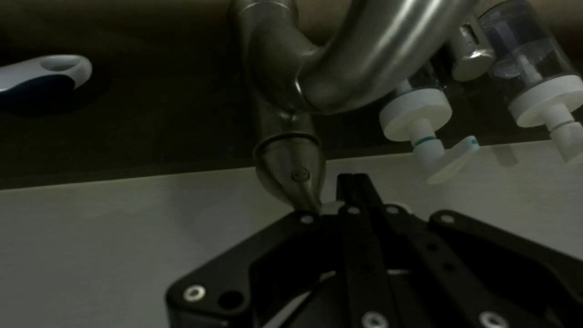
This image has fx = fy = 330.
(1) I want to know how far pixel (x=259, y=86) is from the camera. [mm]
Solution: About 233mm.
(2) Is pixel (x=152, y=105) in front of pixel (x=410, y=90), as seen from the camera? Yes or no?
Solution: No.
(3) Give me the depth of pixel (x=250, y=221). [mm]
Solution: About 317mm.
